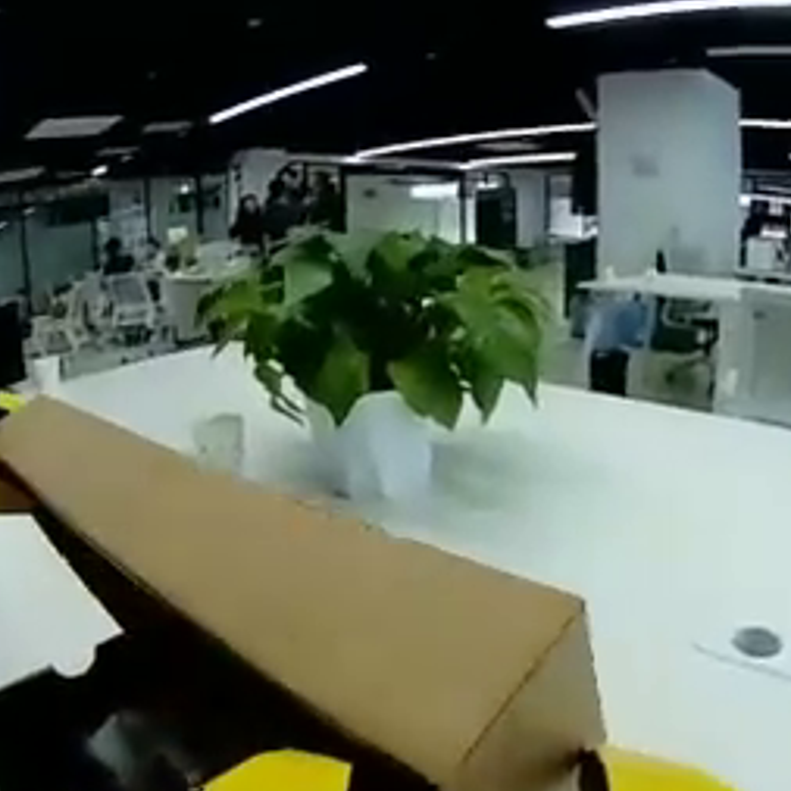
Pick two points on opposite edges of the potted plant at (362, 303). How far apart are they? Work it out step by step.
True size ~ 24.8 cm
Edge pixels: (304, 234), (458, 419)
Size in the image = sqrt((458 - 304)**2 + (419 - 234)**2) = 241 px
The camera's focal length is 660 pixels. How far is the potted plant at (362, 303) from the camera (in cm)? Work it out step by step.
Depth = focal length * true size / size in the image = 660 * 24.8 / 241 = 67.9 cm
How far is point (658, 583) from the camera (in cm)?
55.3
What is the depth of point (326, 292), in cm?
61.8
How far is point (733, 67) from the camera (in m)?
4.838
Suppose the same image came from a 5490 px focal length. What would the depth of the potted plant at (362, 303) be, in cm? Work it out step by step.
Depth = focal length * true size / size in the image = 5490 * 24.8 / 241 = 564.9 cm
